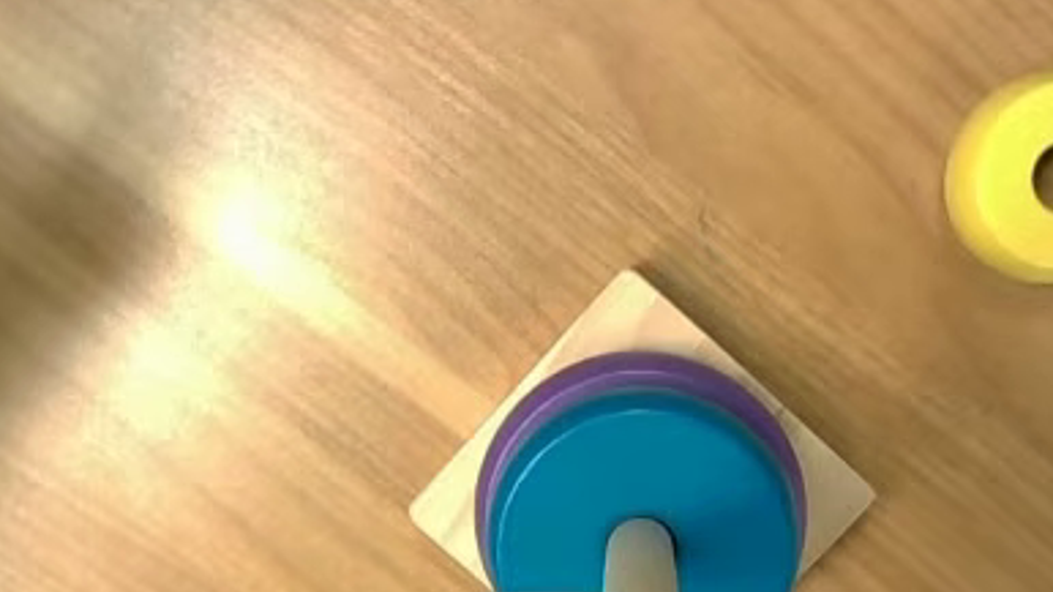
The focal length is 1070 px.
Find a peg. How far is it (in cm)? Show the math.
Location: (642, 563)
Opposite edges: (606, 566), (675, 566)
Span in pixels = 675 - 606 = 69 px
Real span ≈ 1.3 cm
Distance = focal length · real span / span in pixels = 1070 · 1.3 / 69 = 20.2 cm
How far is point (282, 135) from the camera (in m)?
0.27
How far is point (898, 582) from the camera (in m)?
0.28
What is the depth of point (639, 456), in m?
0.22
